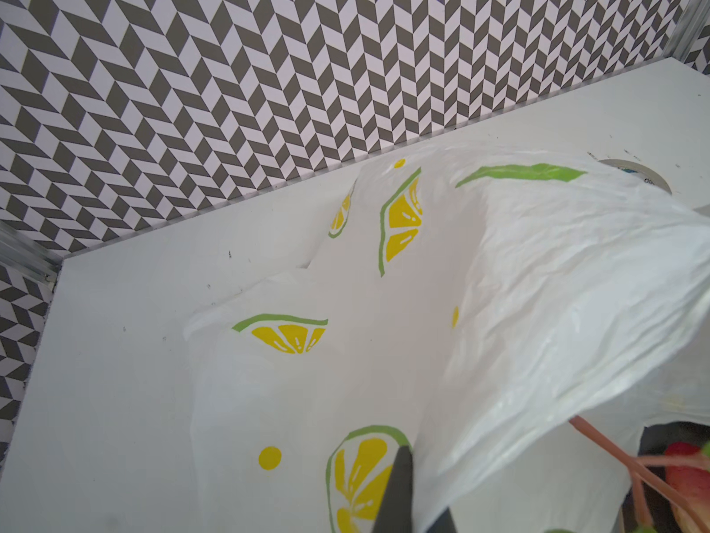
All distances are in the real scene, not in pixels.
From the spot at column 331, row 104 to the spot at column 605, row 32 it is 0.548 meters.
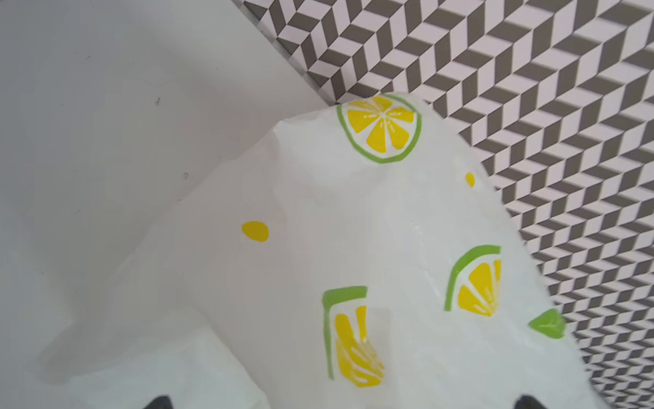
From the spot at column 27, row 130 to the spot at column 549, row 136 it is 0.479 meters.
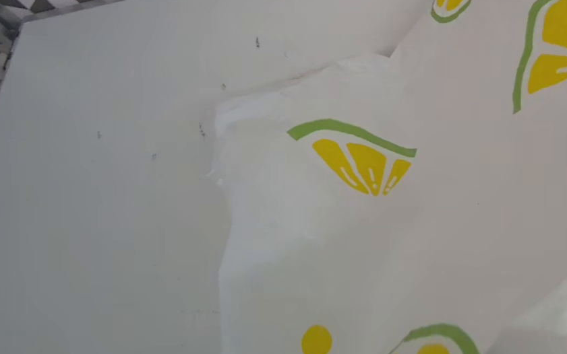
From the spot at column 183, row 28 to the spot at column 4, row 81 it is 0.171 meters.
